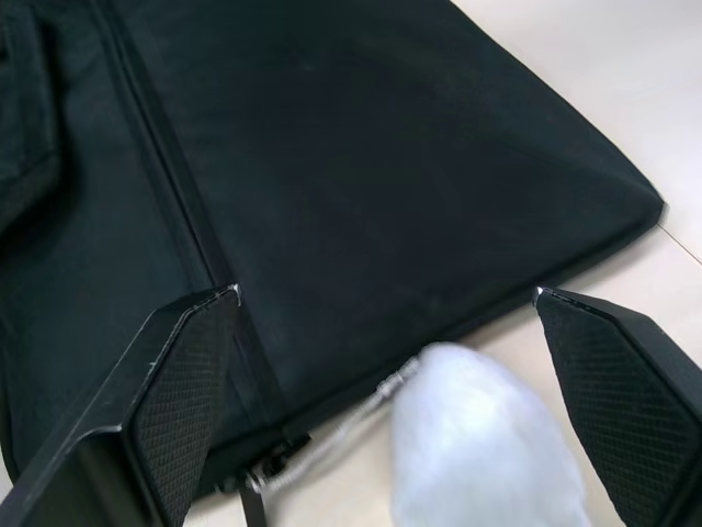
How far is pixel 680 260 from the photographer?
193 millimetres

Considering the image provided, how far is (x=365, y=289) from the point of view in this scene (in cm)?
17.3

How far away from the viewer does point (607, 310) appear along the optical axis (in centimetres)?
7.9

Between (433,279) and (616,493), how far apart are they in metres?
0.106

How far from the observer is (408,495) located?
0.130 meters

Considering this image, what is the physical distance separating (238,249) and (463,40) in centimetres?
18.0

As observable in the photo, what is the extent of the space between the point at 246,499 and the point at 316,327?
2.64 inches

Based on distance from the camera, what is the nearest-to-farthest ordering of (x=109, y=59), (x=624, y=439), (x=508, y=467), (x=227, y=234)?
(x=624, y=439) → (x=508, y=467) → (x=227, y=234) → (x=109, y=59)

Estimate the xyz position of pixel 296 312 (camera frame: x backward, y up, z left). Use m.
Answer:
(-0.167, -0.020, 0.021)

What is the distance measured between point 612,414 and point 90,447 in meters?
0.079

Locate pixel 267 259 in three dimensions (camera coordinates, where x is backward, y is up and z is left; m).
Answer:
(-0.176, 0.001, 0.034)

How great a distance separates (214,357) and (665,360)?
78 mm

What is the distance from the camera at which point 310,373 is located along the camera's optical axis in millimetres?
158

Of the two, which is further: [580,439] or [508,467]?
[508,467]

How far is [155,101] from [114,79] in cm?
4.0

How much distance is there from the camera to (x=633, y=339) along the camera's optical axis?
2.74 inches

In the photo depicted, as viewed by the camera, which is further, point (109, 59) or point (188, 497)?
point (109, 59)

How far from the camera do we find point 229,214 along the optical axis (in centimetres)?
18.6

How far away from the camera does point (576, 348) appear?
8.5cm

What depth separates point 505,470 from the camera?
5.07 inches

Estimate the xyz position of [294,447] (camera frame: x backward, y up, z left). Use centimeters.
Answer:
(-15.8, -6.8, 2.1)

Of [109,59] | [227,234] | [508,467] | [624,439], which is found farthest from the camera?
[109,59]

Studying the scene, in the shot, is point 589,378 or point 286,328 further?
point 286,328
